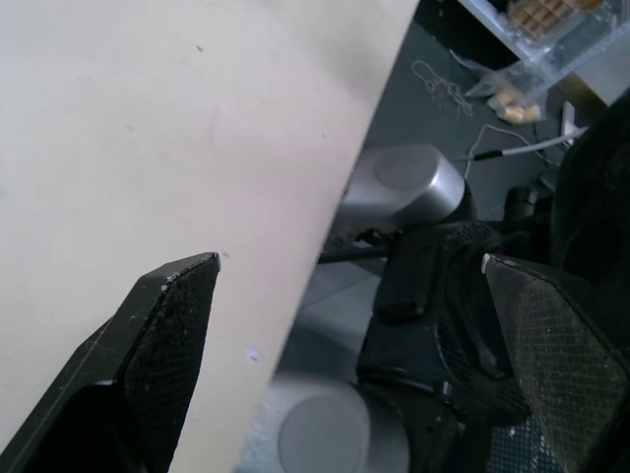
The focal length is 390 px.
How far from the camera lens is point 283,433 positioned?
0.861 feet

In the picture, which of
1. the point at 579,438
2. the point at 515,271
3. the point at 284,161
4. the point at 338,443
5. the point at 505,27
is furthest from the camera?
the point at 505,27

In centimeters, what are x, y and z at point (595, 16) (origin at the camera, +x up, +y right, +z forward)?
(71.4, 90.1, 124.4)

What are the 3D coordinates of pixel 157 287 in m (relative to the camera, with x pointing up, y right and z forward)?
(-0.009, -0.029, 0.072)

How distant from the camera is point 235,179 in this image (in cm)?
14.4

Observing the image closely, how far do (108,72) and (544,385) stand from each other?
158mm

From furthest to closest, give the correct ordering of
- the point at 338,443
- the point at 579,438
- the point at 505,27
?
the point at 505,27 → the point at 338,443 → the point at 579,438

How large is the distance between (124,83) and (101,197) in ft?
0.149

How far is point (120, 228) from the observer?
12.0 centimetres

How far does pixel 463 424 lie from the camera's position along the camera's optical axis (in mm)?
271

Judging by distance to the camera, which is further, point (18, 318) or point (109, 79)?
point (109, 79)

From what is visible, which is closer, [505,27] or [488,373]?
[488,373]

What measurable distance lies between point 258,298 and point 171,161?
0.056 m

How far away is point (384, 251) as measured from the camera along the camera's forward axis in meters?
0.400

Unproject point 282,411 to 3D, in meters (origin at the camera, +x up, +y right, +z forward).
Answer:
(-0.121, -0.023, 0.271)

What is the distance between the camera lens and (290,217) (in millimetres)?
150

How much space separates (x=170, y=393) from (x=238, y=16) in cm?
16.3

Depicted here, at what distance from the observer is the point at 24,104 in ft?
0.391

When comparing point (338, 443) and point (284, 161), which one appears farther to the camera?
point (338, 443)

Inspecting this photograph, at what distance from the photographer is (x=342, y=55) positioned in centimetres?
19.3

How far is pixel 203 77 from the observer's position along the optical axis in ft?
0.502

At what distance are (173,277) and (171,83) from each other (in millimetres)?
100
